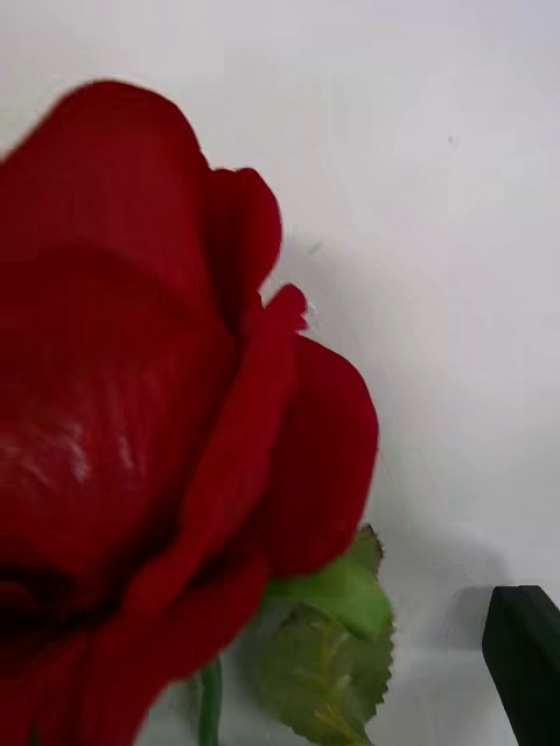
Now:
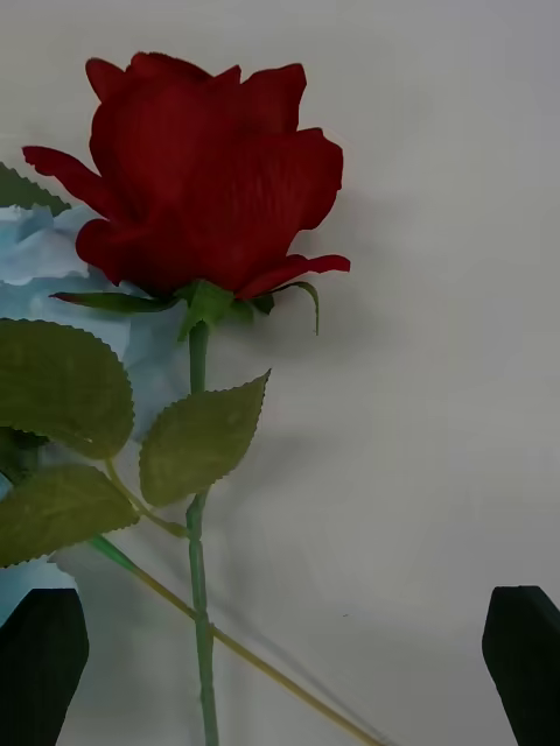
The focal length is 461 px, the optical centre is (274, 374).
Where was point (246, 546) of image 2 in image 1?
out of view
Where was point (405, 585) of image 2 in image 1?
out of view
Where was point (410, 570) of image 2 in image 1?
out of view
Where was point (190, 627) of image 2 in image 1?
out of view
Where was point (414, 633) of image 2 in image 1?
out of view
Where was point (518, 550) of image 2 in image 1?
out of view
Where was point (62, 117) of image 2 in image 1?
out of view
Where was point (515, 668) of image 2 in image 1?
on the gripper
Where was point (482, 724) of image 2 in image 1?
out of view
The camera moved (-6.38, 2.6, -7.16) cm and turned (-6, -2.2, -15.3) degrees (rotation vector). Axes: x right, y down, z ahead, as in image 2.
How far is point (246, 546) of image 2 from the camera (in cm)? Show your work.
Same point in image 1: out of view, so can't triangulate
Estimated depth: about 19.4 cm
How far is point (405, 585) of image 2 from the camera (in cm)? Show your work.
Same point in image 1: out of view, so can't triangulate
Estimated depth: about 19.0 cm
